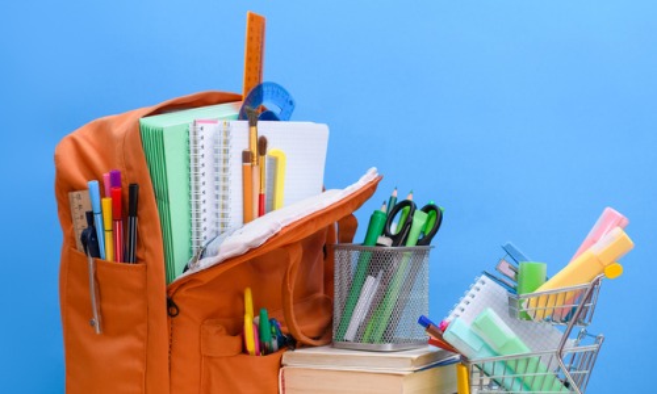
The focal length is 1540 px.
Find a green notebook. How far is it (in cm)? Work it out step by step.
Position in the image: (175, 175)
Opposite edges: (167, 283), (180, 110)
Span in pixels = sqrt((180 - 167)**2 + (283 - 110)**2) = 173 px
True span ~ 16.7 cm
Distance from the camera = focal length * true span / span in pixels = 1540 * 16.7 / 173 = 148.7 cm
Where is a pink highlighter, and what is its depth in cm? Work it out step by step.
Position in the image: (589, 240)
Opposite edges: (556, 319), (614, 209)
Span in pixels = sqrt((614 - 556)**2 + (319 - 209)**2) = 124 px
True span ~ 11.9 cm
Distance from the camera = focal length * true span / span in pixels = 1540 * 11.9 / 124 = 147.8 cm
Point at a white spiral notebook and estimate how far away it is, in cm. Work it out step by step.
Position in the image: (227, 170)
Opposite edges: (191, 195), (327, 133)
Span in pixels = sqrt((327 - 191)**2 + (195 - 133)**2) = 149 px
True span ~ 14.8 cm
Distance from the camera = focal length * true span / span in pixels = 1540 * 14.8 / 149 = 153.0 cm
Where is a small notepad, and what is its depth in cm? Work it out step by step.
Position in the image: (501, 309)
Opposite edges: (465, 293), (559, 343)
Span in pixels = sqrt((559 - 465)**2 + (343 - 293)**2) = 106 px
True span ~ 10.3 cm
Distance from the camera = focal length * true span / span in pixels = 1540 * 10.3 / 106 = 149.6 cm
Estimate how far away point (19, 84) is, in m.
1.918
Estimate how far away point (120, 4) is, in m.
1.951
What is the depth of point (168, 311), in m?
1.477
